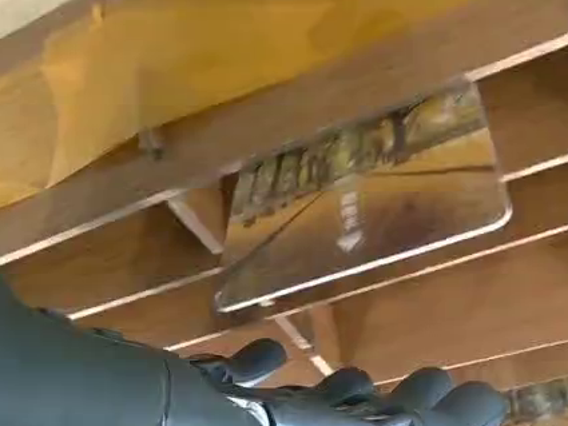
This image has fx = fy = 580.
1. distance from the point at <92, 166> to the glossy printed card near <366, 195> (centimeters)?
My estimate is 7.8 centimeters.
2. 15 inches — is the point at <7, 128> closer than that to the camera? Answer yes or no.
yes
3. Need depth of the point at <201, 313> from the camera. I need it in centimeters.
Roughly 17.8 centimeters.
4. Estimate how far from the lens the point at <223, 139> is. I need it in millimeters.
132 millimeters.
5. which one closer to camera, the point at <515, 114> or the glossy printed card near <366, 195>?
Pretty sure it's the glossy printed card near <366, 195>.
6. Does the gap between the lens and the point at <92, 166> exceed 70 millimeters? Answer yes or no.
yes
